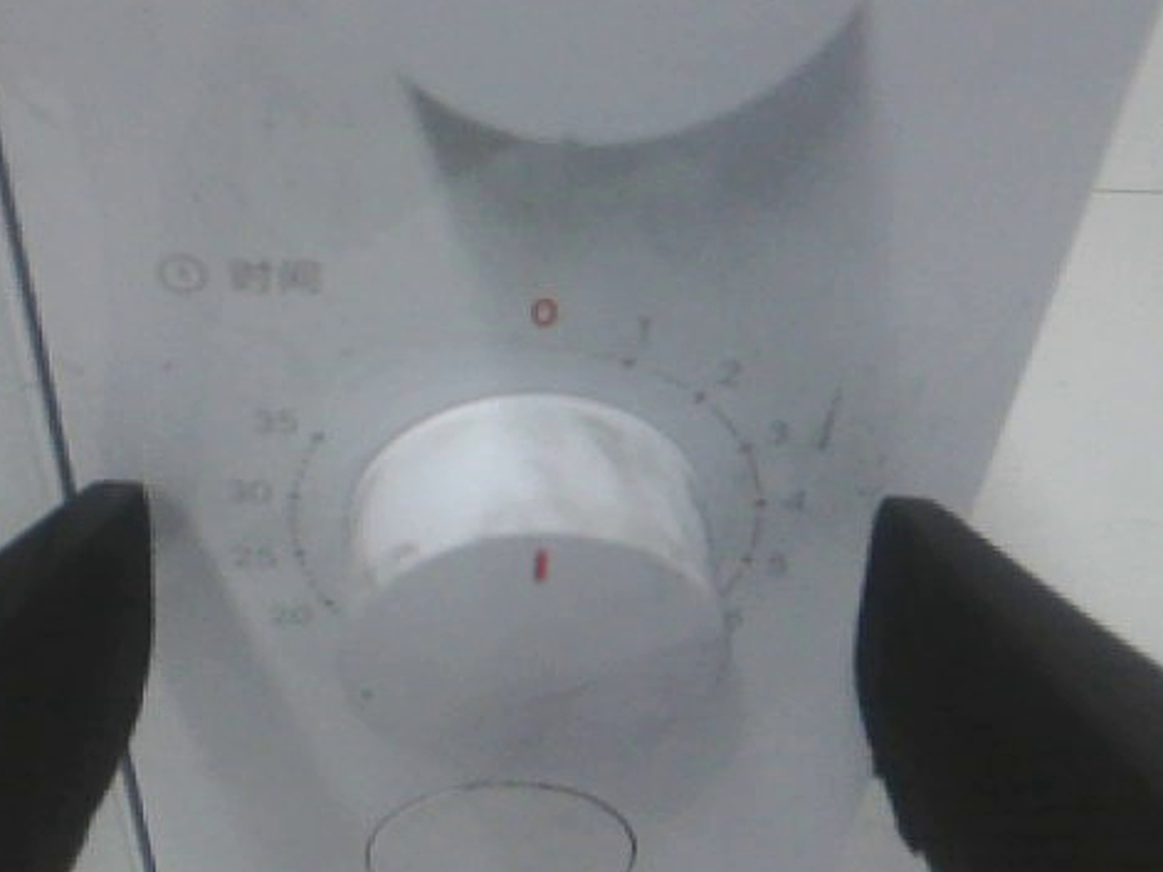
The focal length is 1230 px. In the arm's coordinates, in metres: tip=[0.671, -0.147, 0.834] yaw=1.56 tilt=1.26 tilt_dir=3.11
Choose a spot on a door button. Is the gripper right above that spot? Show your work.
Door button: at (500, 853)
Going straight down, the gripper lands at: (520, 577)
Gap right in the image ≈ 0.002 m
Gap up in the image ≈ 0.003 m
Image right, in the arm's axes = (cos(yaw), sin(yaw)) = (cos(1.56), sin(1.56)) = (0.011, 1.000)
Image up, in the arm's axes = (-sin(yaw), cos(yaw)) = (-1.000, 0.011)
Move = gap right · image right + gap up · image up = 0.002 · (0.011, 1.000) + 0.003 · (-1.000, 0.011) = (-0.003, 0.002) m
New position = tip + move = (0.671, -0.147) + (-0.003, 0.002) = (0.668, -0.145) m
Distance to move = √((-0.003)² + 0.002²) = 0.004 m
Lined up (within 0.02 m)? 0.004 < 0.02, so yes
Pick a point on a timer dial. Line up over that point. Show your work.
Timer dial: at (519, 561)
Going straight down, the gripper lands at: (520, 577)
Gap right in the image ≈ -0.001 m
Gap up in the image ≈ -0.007 m
Image right, in the arm's axes = (cos(yaw), sin(yaw)) = (cos(1.56), sin(1.56)) = (0.011, 1.000)
Image up, in the arm's axes = (-sin(yaw), cos(yaw)) = (-1.000, 0.011)
Move = gap right · image right + gap up · image up = -0.001 · (0.011, 1.000) + (-0.007) · (-1.000, 0.011) = (0.007, -0.001) m
New position = tip + move = (0.671, -0.147) + (0.007, -0.001) = (0.678, -0.148) m
Distance to move = √(0.007² + (-0.001)²) = 0.007 m
Already lined up (within 0.02 m)? 0.007 < 0.02, so yes
